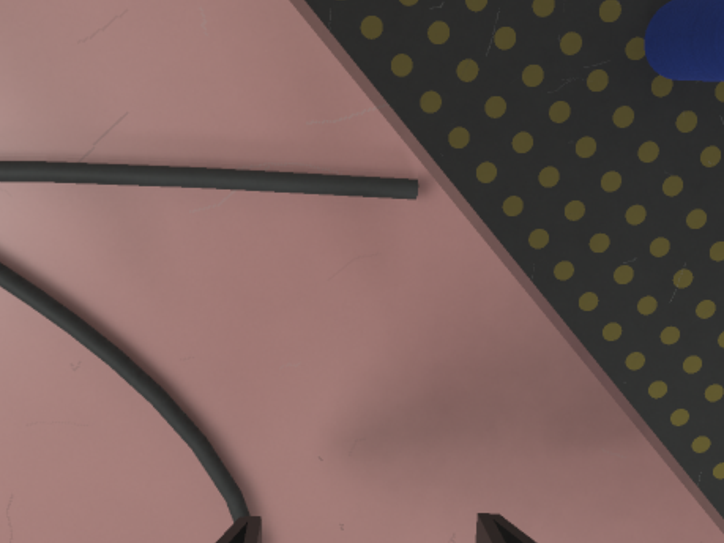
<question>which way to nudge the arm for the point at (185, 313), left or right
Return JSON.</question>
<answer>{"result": "left"}</answer>
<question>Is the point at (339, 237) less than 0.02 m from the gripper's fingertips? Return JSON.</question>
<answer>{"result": false}</answer>
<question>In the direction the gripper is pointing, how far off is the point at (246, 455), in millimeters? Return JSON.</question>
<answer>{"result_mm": 22}</answer>
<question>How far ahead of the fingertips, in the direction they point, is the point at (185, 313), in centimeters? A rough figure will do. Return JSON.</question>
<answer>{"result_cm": 2}</answer>
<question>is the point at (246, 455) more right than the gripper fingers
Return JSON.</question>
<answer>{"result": false}</answer>
